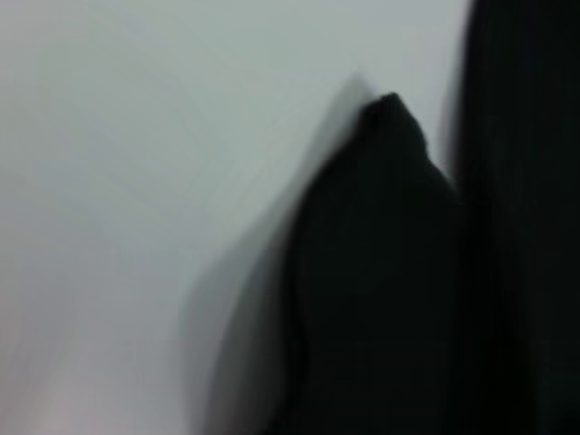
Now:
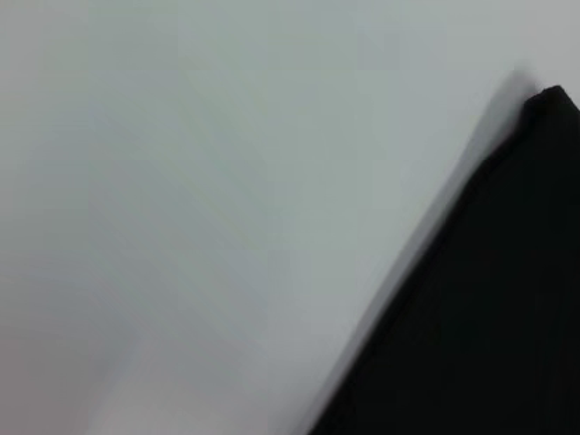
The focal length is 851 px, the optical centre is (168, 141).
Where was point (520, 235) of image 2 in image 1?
[358, 237]
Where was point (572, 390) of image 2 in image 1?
[406, 397]
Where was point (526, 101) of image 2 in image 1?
[363, 107]
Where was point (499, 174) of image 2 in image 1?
[339, 176]
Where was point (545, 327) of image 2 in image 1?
[381, 332]
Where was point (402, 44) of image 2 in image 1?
[248, 38]
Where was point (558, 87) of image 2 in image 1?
[394, 95]
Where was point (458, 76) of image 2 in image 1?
[301, 76]
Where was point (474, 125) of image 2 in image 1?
[315, 126]
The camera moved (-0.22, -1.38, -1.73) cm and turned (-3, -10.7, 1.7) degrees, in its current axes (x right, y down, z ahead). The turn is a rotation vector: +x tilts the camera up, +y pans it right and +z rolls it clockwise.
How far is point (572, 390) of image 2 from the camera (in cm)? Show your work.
Match in image 1: (406, 397)
Lens distortion: small
Corrected for the turn = (406, 397) rotated by (3, 10.7, -1.7) degrees = (592, 356)
Disparity in y = 356 - 390 = -34 px
Pixels from centre = 356 - 141 = 215 px
Depth = (focal length × move down - pixels from centre × move ahead) / disparity = (851 × (-1.38) - 215 × (-1.73)) / (-34) = (-1174.38 - (-371.95)) / (-34) = -802.43 / (-34) = 23.6 cm
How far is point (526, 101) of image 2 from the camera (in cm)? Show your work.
Match in image 1: (363, 107)
Lens distortion: small
Corrected for the turn = (363, 107) rotated by (3, 10.7, -1.7) degrees = (539, 50)
Disparity in y = 50 - 101 = -51 px
Pixels from centre = 50 - 141 = -91 px
Depth = (focal length × move down - pixels from centre × move ahead) / disparity = (851 × (-1.38) - (-91) × (-1.73)) / (-51) = (-1174.38 - 157.43) / (-51) = -1331.81 / (-51) = 26.1 cm
